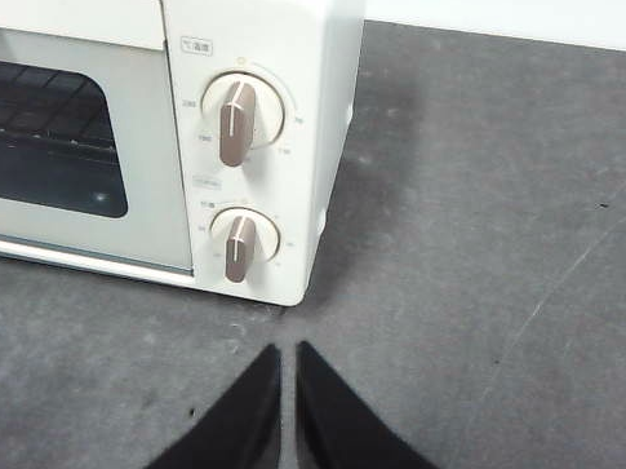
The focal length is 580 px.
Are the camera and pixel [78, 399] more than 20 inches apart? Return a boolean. False
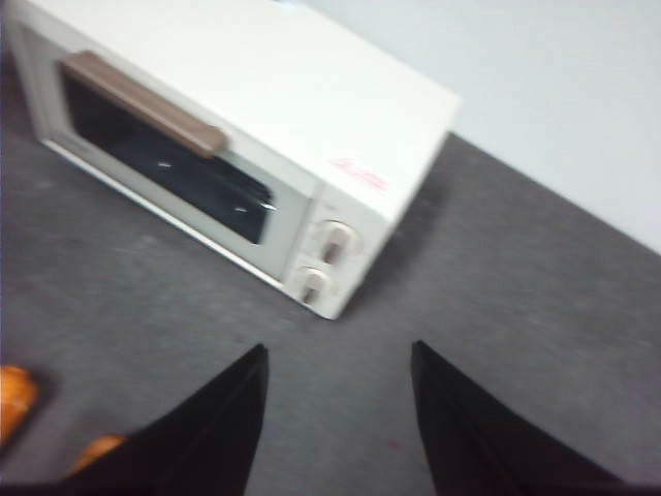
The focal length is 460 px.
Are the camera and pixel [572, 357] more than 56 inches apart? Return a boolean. False
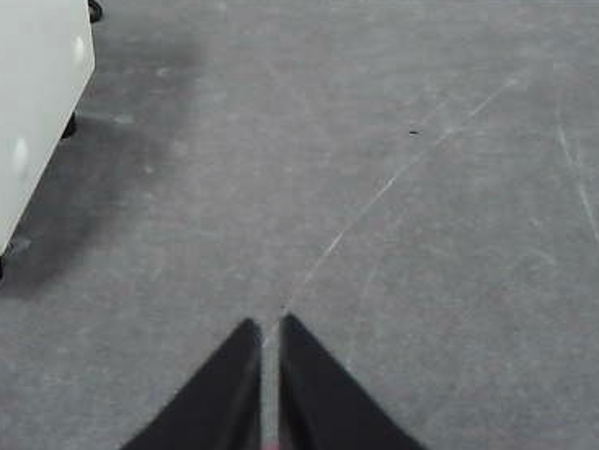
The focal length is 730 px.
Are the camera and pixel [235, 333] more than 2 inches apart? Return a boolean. True
